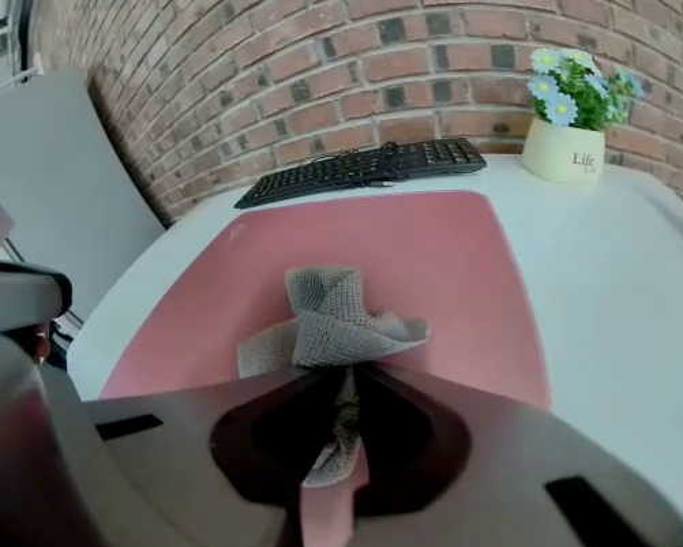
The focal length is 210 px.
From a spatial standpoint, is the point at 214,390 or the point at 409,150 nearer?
the point at 214,390

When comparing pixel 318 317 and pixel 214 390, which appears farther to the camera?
pixel 318 317

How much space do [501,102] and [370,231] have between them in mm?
347

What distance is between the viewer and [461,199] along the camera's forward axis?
0.673 ft

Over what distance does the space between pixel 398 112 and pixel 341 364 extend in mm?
407

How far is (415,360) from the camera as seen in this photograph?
113 millimetres

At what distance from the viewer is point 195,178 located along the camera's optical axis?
0.549 meters

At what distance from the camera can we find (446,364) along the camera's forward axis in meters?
0.105

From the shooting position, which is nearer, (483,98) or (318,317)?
(318,317)

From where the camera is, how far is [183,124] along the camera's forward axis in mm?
411

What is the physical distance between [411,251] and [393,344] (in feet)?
0.315

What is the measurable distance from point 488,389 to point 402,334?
57 millimetres

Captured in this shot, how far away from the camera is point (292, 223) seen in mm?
271

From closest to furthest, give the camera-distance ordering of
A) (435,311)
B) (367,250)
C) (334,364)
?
(334,364) → (435,311) → (367,250)

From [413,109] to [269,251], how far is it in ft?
1.136

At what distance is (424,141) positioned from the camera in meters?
0.327

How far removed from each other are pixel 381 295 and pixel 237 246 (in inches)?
8.62

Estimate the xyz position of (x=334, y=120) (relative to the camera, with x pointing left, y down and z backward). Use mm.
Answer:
(16, -301, -344)

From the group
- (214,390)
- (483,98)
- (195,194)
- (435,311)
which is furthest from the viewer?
(195,194)

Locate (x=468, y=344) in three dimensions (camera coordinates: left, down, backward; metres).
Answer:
(-0.075, 0.044, -0.108)

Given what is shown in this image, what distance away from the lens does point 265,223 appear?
29.7 centimetres

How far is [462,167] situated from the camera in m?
0.227

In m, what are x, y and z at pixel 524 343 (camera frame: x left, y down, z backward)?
(-0.108, 0.044, -0.095)
